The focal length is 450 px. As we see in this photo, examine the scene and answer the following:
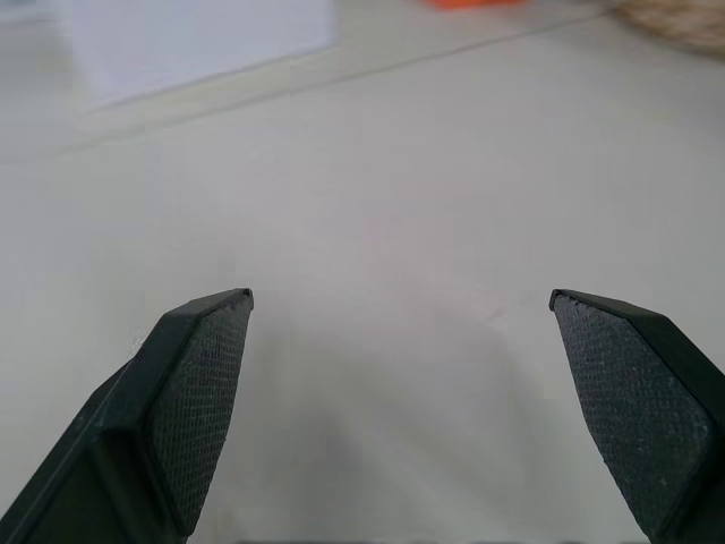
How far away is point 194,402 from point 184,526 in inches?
0.70

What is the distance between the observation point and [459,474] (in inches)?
4.60

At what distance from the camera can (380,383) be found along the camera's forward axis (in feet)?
0.44

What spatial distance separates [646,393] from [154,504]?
0.247 feet

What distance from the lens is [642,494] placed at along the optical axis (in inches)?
2.75

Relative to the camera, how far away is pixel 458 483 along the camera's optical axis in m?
0.12

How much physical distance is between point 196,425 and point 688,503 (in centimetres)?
7.2

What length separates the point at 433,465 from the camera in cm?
11.9

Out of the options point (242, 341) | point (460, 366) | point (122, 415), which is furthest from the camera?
point (460, 366)

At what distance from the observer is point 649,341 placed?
70mm

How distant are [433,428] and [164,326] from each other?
0.08 m

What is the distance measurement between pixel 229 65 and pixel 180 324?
252 mm

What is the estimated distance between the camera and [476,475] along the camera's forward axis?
116mm

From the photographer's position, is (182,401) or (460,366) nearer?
(182,401)

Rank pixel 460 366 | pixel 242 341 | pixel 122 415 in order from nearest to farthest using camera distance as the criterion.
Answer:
1. pixel 122 415
2. pixel 242 341
3. pixel 460 366

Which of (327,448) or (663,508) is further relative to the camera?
(327,448)

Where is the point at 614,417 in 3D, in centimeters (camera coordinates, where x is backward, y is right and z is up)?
(-7.7, 4.4, -2.5)

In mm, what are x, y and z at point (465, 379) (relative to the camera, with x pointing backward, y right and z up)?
(-136, 31, -32)

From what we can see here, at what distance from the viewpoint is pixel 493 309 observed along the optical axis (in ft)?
0.51

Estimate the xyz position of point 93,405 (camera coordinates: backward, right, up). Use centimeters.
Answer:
(-6.2, -3.8, -1.9)

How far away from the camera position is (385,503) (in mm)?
111

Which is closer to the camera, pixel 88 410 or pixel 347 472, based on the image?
pixel 88 410
